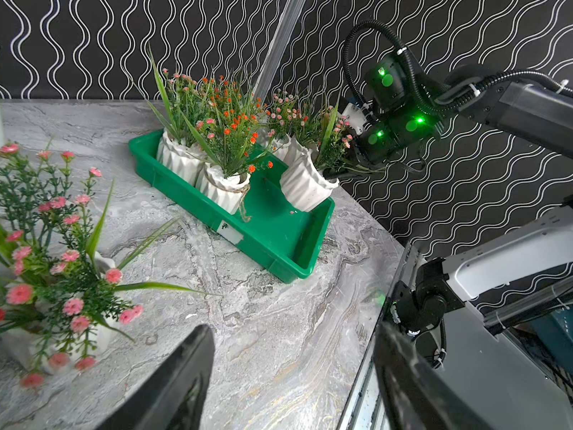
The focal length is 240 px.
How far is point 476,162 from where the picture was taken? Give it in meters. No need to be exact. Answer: 0.60 meters
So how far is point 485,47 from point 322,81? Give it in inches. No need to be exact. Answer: 17 inches
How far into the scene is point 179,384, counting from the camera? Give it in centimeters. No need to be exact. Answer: 7 centimeters
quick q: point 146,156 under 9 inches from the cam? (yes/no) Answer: No
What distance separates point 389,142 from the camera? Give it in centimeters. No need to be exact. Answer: 39 centimeters
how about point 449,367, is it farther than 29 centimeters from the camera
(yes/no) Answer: Yes
